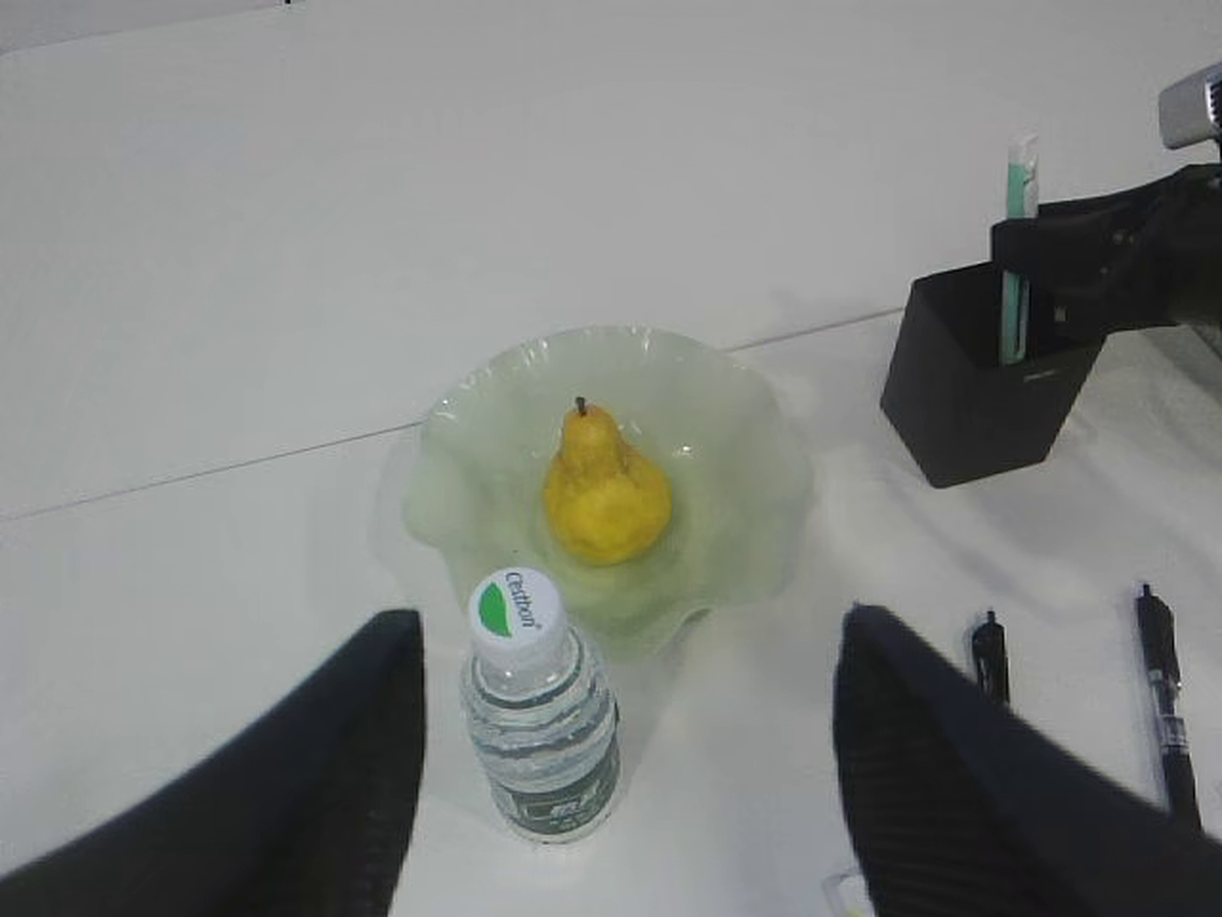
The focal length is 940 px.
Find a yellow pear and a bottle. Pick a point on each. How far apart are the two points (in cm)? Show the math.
Yellow pear: at (604, 491), depth ≈ 48.5 cm
Bottle: at (537, 696), depth ≈ 32.8 cm
Difference across the image ≈ 6.4 cm
Depth difference = 48.5 − 32.8 = 15.7 cm
Straight-line distance = √(difference across the image² + depth difference²) = √(6.4² + 15.7²) = 17.0 cm
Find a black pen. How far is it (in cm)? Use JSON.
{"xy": [1156, 621], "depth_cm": 48.4}
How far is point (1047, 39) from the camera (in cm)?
86.5
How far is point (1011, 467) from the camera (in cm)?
55.5
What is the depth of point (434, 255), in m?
0.712
